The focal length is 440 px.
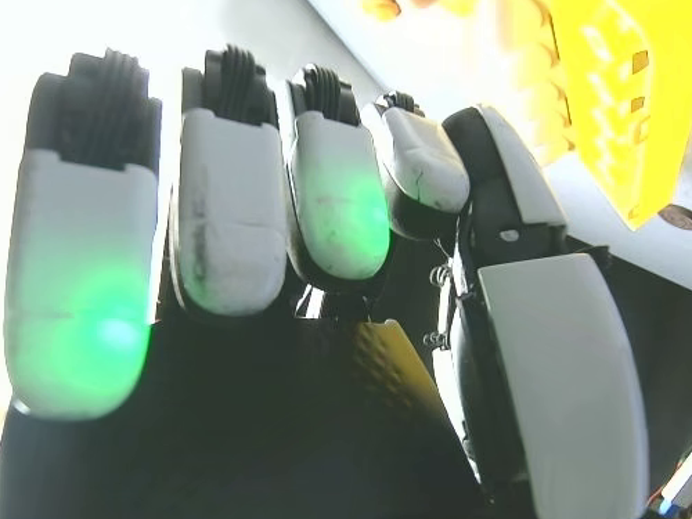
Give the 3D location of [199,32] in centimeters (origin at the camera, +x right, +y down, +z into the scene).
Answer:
(-14.8, -23.0, 45.2)

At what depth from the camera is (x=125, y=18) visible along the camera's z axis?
403 millimetres

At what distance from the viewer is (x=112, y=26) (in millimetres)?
398

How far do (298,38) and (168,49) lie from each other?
6.33 inches

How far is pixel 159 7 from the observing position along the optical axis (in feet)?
1.365

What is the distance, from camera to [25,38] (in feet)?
1.181

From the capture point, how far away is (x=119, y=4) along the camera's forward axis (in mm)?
395

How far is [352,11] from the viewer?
0.480 m

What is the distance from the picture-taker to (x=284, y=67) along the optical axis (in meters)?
0.536

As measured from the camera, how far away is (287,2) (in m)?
0.502

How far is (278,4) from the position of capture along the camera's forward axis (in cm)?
49.7

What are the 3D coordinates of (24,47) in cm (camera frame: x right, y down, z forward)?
(-26.8, -17.7, 36.2)

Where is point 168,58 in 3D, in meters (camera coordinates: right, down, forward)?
(-0.177, -0.200, 0.441)
